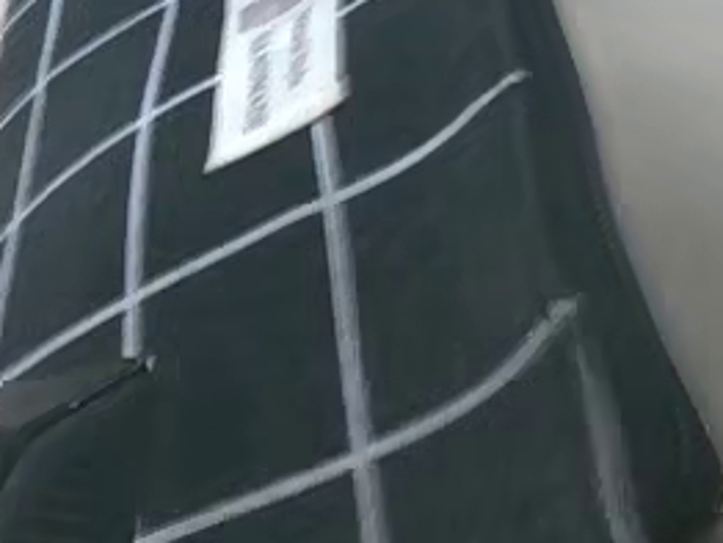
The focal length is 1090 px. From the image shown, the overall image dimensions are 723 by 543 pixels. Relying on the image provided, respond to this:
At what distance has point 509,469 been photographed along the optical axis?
111 mm

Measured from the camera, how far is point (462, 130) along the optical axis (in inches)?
5.76

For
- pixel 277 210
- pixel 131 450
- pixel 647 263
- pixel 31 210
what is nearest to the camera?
pixel 131 450

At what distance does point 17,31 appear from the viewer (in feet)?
0.854

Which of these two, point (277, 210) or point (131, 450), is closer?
point (131, 450)

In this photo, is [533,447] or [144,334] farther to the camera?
[144,334]

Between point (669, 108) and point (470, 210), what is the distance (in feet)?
0.105

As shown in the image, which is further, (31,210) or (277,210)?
(31,210)

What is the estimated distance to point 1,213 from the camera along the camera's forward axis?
0.215m

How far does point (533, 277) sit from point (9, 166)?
0.447ft

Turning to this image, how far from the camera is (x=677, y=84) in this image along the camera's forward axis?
146mm

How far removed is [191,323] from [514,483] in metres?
0.063

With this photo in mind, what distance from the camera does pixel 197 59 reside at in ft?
0.659

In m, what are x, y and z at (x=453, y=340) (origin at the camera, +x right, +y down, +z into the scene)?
(0.011, 0.008, 0.126)

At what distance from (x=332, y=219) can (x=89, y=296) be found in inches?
1.89

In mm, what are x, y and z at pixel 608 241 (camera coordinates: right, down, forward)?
(29, -3, 125)

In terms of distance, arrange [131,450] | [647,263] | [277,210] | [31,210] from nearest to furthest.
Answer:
[131,450], [647,263], [277,210], [31,210]

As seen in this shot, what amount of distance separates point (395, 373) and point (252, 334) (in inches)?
1.06

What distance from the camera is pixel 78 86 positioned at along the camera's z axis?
0.221 m

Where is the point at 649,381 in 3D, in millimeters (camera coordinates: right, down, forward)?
(30, 11, 109)

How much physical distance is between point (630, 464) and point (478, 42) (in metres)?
0.073

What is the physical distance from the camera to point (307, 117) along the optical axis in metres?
0.170

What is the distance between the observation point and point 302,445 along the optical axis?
0.429ft
